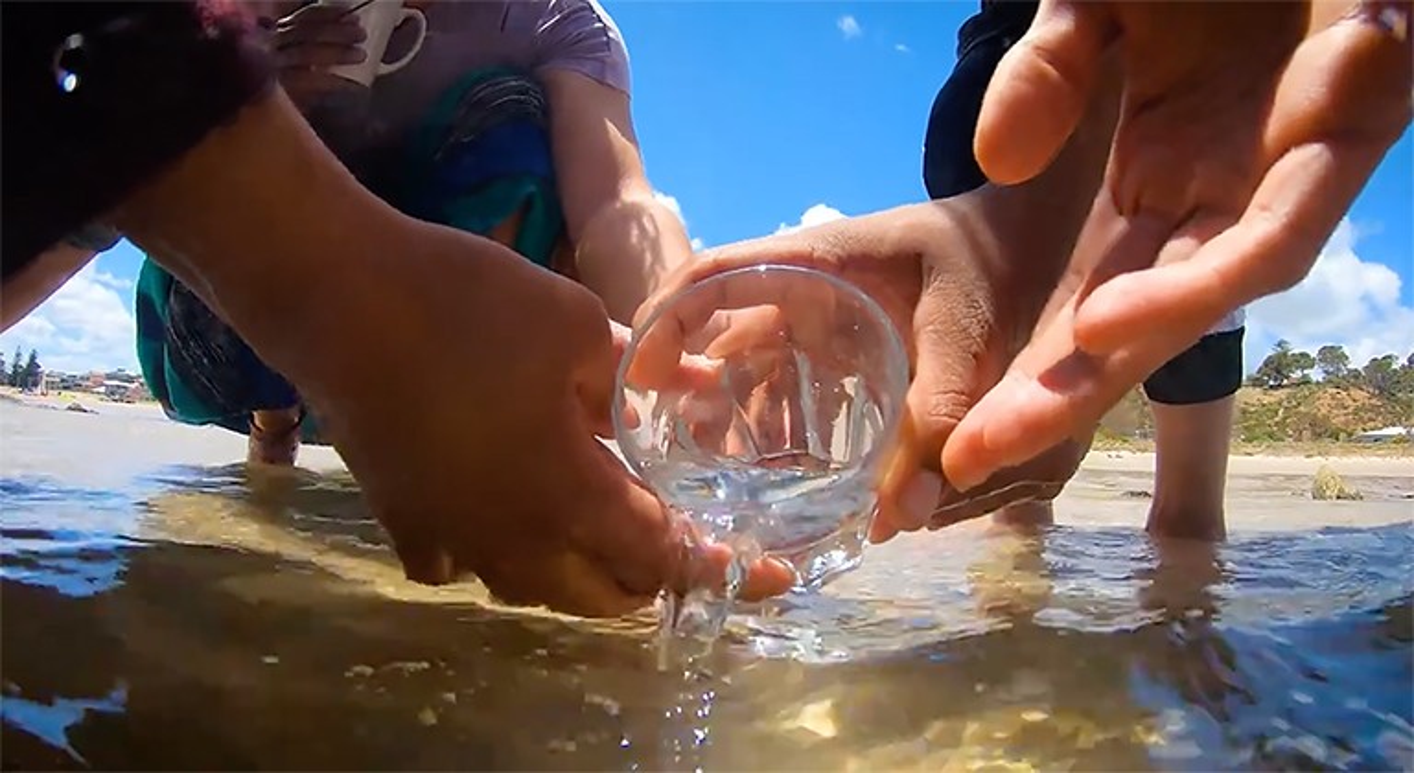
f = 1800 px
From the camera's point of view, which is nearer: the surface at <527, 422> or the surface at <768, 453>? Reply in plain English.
The surface at <527, 422> is nearer the lens.
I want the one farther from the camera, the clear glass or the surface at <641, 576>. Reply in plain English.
The clear glass lies farther out.
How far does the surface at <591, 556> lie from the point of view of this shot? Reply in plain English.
Close to 40.8 centimetres.
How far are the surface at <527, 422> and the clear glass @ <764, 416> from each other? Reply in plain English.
Estimated: 13.3 centimetres.
